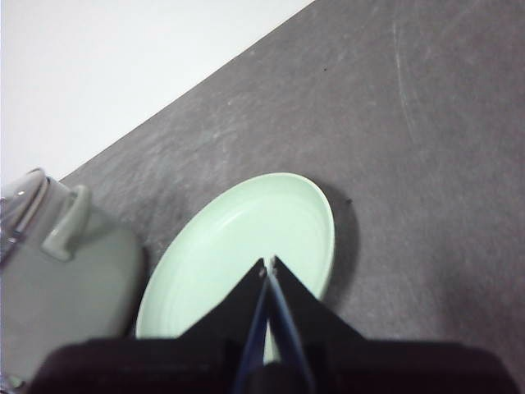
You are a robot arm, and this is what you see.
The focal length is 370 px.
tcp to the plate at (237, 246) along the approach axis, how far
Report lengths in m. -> 0.195
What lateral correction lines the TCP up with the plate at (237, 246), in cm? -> left 3.0
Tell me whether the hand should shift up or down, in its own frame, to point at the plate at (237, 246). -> down
